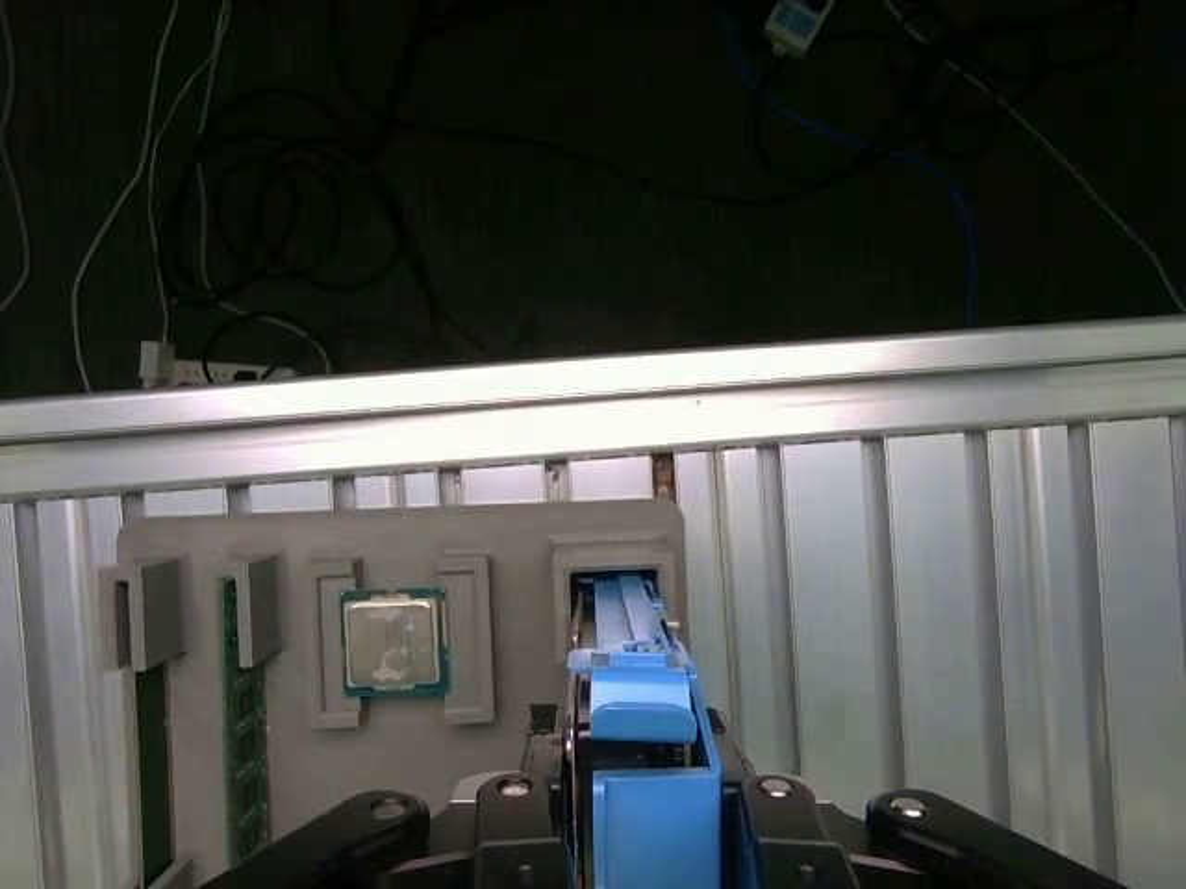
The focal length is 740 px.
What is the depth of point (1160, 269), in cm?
112.9
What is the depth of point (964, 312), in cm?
112.4
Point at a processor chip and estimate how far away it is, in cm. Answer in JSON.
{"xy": [393, 628], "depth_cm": 25.5}
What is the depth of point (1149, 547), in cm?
28.1
